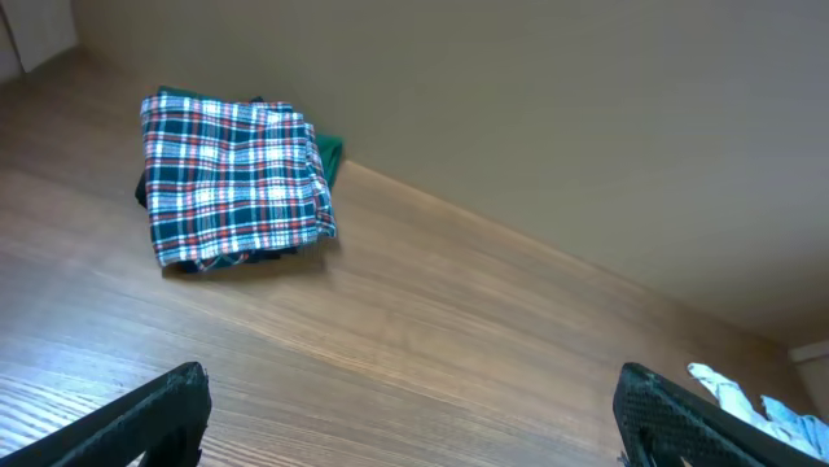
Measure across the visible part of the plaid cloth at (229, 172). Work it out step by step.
Physical span ≈ 22.7 cm
Edge pixels: (147, 186), (318, 158)
Span in the image = √((318 − 147)² + (186 − 158)²) = 173 px
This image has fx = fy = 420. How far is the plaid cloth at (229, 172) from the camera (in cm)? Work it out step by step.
Depth = focal length × physical span / span in the image = 420 × 22.7 / 173 = 55.1 cm
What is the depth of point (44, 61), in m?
0.644
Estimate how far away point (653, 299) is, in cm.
88.3
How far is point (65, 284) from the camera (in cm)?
47.1
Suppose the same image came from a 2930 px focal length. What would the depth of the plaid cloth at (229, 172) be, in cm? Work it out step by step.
Depth = focal length × physical span / span in the image = 2930 × 22.7 / 173 = 384.5 cm
